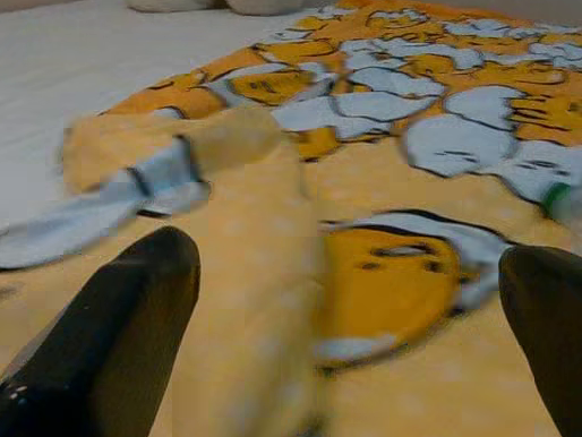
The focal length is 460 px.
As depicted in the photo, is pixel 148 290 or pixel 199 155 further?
pixel 199 155

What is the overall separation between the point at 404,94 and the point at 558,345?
1.790ft

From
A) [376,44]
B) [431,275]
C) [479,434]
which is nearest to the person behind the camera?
[479,434]

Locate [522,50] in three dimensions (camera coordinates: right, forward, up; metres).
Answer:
(0.416, 0.807, 0.303)

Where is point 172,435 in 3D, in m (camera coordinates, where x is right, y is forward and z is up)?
(-0.041, 0.166, -0.076)

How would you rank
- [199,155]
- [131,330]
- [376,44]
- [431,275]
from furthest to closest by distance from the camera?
[376,44] > [199,155] > [431,275] > [131,330]

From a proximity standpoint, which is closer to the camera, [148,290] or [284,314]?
[148,290]

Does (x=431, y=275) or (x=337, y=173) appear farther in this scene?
(x=337, y=173)

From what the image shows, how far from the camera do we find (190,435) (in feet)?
0.541

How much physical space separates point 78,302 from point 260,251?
16.2 cm

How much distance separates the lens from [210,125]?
1.201 feet

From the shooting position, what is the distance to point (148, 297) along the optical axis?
0.077 metres

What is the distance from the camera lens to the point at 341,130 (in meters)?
0.482

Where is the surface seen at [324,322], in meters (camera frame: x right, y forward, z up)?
(0.017, 0.240, -0.054)

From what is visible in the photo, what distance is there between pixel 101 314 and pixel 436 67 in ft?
2.386

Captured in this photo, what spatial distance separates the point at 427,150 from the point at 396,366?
10.38 inches

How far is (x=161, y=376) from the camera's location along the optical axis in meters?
0.085

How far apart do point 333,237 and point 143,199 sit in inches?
4.99

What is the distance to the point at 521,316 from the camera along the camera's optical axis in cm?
9.3

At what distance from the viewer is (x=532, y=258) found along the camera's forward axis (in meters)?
0.088

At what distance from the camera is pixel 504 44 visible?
0.841 meters

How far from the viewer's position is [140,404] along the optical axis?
0.075 metres

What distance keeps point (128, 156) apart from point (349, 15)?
86.1cm
